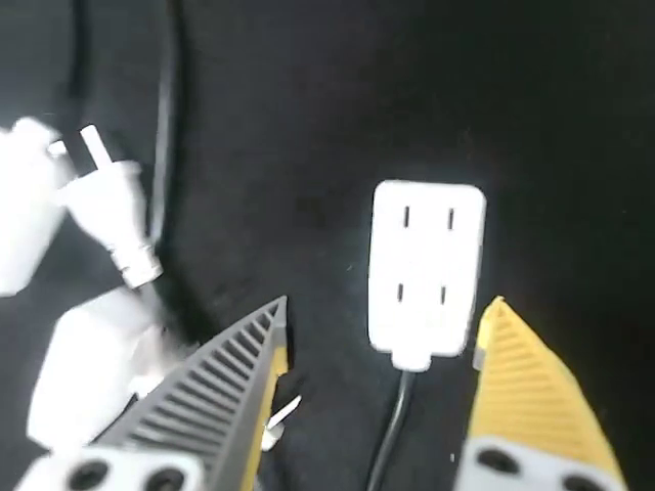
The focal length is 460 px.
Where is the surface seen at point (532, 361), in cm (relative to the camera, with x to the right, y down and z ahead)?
(4.8, 2.7, 10.4)

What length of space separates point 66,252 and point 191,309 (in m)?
0.049

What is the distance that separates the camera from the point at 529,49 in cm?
13.6

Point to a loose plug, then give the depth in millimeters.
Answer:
[106, 199], 144 millimeters

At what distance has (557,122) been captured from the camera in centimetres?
13.8

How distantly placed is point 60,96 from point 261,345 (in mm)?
110

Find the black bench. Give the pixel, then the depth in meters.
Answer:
(552,102), 0.137 meters

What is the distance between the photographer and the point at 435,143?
0.143 meters

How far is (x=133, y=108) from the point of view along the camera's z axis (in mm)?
152

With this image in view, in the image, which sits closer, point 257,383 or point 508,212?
point 257,383

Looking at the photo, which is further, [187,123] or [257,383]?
[187,123]

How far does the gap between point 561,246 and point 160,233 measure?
12.8 centimetres

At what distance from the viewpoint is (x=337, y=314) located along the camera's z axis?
155 millimetres

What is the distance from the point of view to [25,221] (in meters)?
0.144

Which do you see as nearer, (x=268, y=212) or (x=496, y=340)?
(x=496, y=340)

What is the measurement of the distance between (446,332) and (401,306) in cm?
1.5

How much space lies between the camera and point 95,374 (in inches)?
5.54

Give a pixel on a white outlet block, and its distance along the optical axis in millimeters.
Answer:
(425, 256), 132 millimeters

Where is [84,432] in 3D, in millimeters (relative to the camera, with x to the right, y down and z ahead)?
(-74, 61, 149)

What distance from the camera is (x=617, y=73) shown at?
13.4 centimetres
